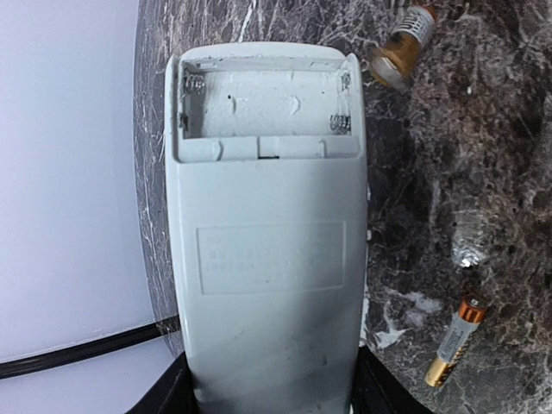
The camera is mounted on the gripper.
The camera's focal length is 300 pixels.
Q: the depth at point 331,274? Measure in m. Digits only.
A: 0.075
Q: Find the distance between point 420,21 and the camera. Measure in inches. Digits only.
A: 3.3
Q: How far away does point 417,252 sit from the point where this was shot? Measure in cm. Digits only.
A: 10.6
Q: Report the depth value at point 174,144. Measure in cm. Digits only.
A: 7.1
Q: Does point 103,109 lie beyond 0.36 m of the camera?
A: yes
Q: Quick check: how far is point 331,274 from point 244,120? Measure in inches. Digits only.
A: 1.9
